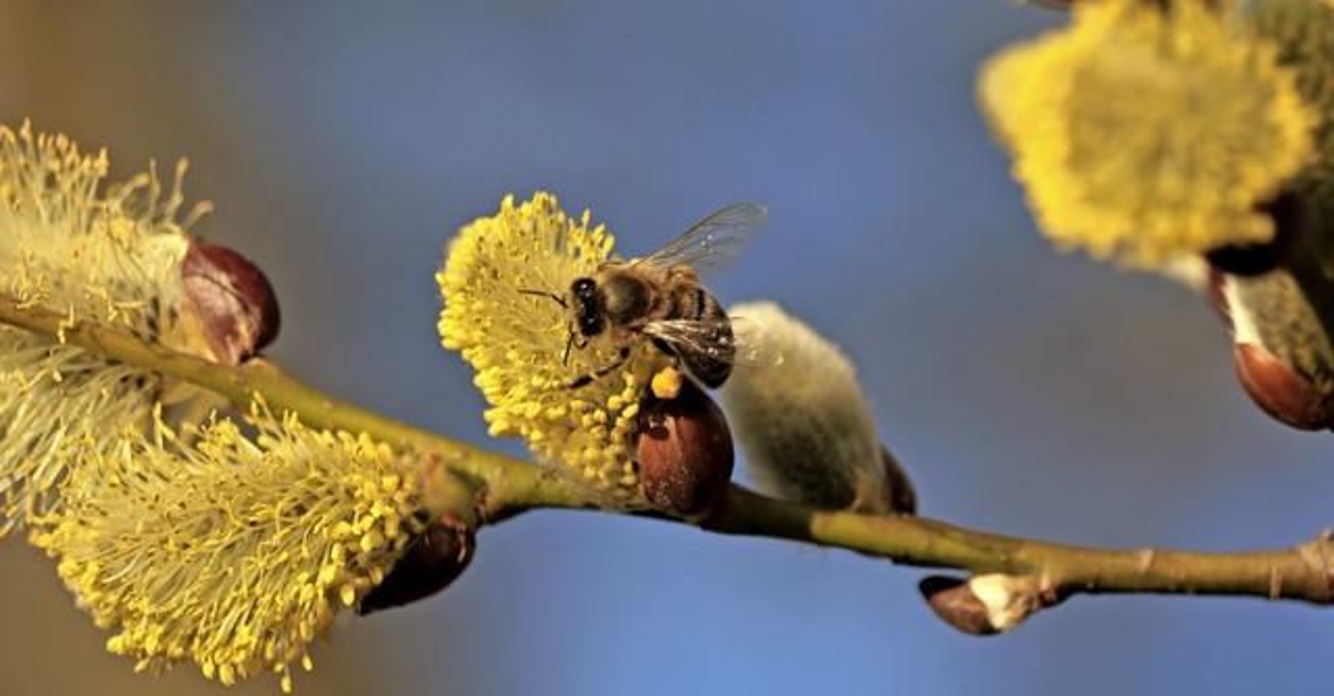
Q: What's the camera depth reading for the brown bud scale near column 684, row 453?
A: 17.7 centimeters
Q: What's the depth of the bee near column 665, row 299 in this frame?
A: 19.0 centimeters
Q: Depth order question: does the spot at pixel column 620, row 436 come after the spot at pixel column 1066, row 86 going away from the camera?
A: yep
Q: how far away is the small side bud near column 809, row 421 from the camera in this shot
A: 19.8 centimeters
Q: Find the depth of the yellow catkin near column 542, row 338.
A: 18.2 centimeters
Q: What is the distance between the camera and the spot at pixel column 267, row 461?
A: 18.6 centimeters
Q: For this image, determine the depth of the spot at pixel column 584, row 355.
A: 18.2 centimeters
